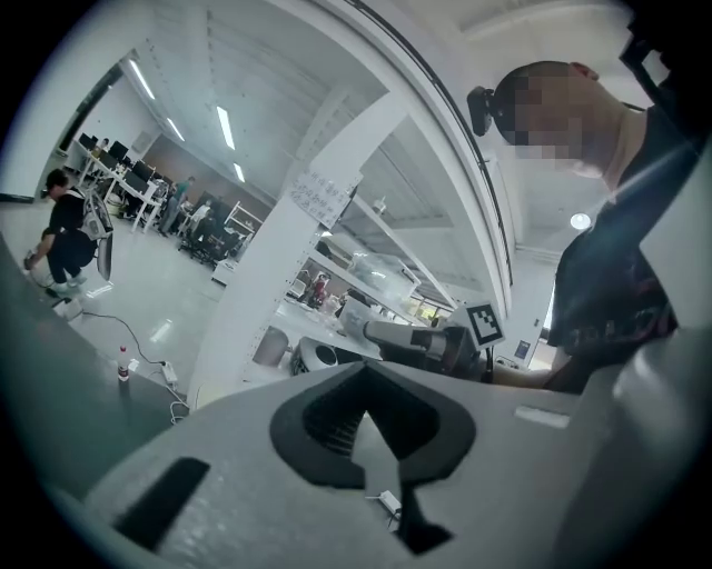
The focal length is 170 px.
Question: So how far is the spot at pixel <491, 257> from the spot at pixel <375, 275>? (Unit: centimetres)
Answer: 204.7cm

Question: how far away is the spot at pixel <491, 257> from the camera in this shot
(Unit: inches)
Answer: 86.5in

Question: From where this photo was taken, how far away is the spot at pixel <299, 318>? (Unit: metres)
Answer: 1.110m

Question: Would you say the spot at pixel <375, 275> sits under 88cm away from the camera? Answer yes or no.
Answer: no

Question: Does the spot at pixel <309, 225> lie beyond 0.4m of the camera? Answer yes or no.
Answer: yes

